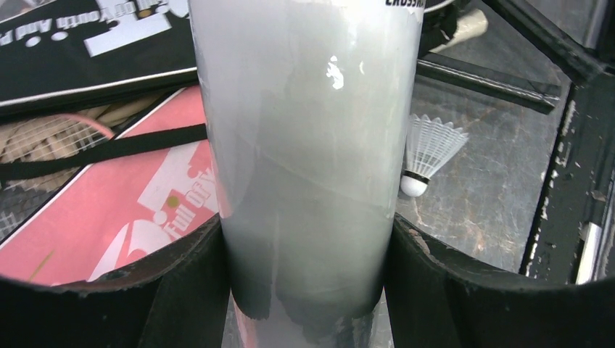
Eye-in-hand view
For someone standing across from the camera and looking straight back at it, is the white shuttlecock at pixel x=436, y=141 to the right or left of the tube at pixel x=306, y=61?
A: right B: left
B
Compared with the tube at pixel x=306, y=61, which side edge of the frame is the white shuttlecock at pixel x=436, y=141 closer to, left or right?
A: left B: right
B
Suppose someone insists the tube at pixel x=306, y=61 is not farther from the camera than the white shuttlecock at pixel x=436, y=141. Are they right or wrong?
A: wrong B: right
B
